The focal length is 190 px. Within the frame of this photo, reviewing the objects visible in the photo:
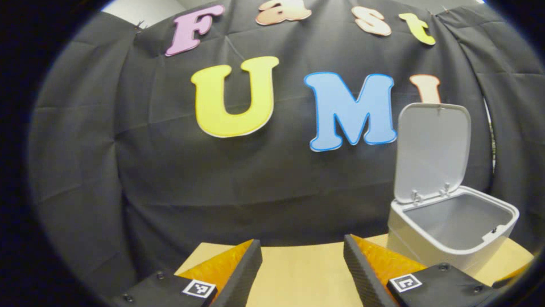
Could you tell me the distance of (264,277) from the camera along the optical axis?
0.42 meters

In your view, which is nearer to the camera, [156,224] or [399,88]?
[399,88]

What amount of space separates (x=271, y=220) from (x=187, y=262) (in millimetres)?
378

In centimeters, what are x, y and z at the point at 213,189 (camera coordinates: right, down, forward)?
(-22.8, 15.4, 65.7)

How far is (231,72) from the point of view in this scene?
0.59 m

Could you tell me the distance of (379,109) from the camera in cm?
55.8

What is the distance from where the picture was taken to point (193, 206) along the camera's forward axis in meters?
0.68

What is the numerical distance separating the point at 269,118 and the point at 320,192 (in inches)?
13.19

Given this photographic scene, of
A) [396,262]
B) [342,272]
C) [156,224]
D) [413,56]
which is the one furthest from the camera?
[156,224]

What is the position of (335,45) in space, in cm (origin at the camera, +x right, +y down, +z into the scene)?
(22.3, -47.2, 54.5)

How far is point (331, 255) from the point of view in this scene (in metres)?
0.49

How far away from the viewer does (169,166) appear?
0.66 metres

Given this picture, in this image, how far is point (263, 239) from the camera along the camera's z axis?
2.068 feet

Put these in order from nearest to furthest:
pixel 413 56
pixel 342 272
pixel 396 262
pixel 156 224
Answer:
1. pixel 396 262
2. pixel 342 272
3. pixel 413 56
4. pixel 156 224

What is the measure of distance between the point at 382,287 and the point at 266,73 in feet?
2.13

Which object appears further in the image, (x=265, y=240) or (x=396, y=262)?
(x=265, y=240)

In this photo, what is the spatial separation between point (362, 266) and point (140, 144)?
90.0cm

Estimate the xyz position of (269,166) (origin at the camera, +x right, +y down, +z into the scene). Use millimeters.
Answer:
(-11, 47, 597)

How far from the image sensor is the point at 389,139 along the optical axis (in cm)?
56.4

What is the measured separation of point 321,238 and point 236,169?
44.5 cm

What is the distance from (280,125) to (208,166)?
0.31 meters

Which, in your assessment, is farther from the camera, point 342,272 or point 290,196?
point 290,196

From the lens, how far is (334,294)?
0.31m
